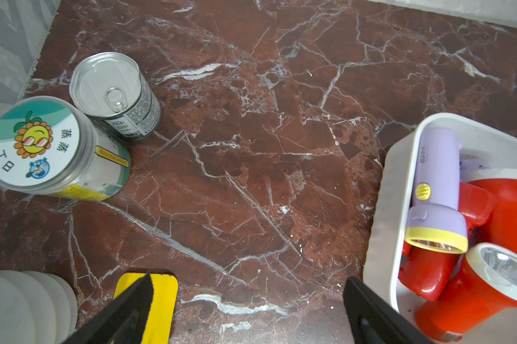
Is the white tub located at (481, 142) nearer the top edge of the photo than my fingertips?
Yes.

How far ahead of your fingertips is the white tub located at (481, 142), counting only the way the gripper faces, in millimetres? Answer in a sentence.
The approach-axis offset between the TCP and the white tub located at (481, 142) is 179 mm.

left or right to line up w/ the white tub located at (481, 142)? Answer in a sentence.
With the gripper as reference, the white tub located at (481, 142) sits to the right.

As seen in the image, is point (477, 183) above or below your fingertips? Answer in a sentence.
In the image, point (477, 183) is above the fingertips.

